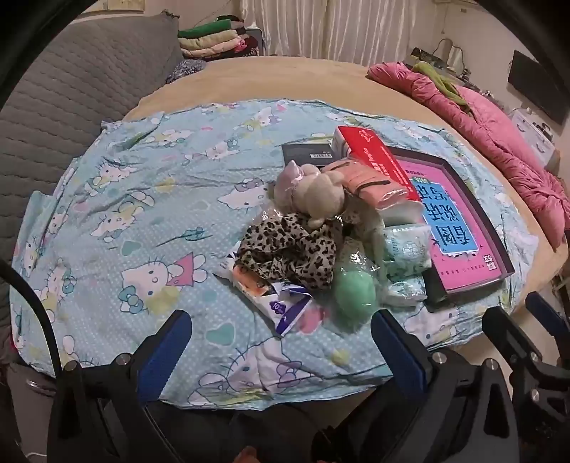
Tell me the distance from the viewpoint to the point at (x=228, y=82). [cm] Its depth is about 68.2 centimeters.
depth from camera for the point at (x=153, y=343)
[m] The depth is 0.074 meters.
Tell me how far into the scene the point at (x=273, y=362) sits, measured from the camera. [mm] The point at (x=273, y=362) sits about 195 millimeters away.
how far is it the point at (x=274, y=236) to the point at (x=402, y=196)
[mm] ~130 millimeters
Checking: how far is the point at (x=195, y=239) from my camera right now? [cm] It's 26.5 centimeters away.
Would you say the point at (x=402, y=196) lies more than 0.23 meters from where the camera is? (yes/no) no
